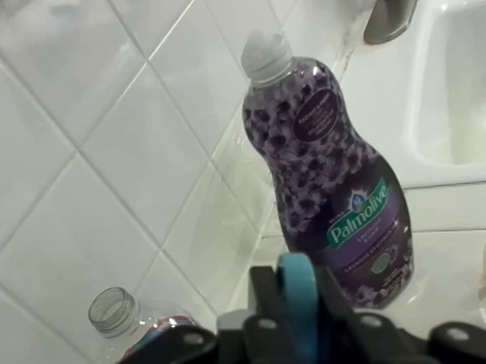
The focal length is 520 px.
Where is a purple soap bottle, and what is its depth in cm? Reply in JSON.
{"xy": [331, 183], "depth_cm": 35.8}
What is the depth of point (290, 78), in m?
0.32
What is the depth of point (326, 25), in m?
0.70
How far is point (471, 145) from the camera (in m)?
0.75
